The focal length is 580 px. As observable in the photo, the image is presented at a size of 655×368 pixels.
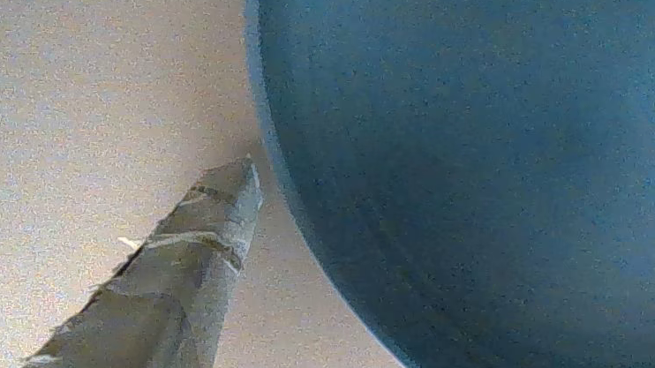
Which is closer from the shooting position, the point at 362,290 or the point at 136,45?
the point at 362,290

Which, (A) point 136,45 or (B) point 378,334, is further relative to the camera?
(A) point 136,45

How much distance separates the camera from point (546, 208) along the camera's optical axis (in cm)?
13.9

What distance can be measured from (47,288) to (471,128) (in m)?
0.100

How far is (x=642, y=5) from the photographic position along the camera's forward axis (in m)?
0.151

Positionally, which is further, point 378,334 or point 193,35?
point 193,35

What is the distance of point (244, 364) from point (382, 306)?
0.034 m

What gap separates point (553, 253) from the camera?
0.450 ft

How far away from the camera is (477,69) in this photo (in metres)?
0.143

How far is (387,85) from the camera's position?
139 millimetres

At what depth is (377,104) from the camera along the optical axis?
0.453 feet

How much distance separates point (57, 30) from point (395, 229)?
0.085m

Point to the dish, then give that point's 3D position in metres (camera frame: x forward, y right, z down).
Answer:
[607, 153], at (0.143, 0.075, -0.008)

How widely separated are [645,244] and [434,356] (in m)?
0.071

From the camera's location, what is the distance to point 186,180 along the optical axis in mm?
131

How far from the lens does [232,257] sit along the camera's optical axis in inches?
4.15

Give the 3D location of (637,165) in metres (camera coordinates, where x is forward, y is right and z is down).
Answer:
(0.143, 0.084, -0.005)

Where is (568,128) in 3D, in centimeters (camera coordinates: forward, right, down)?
(14.3, 6.3, -1.5)
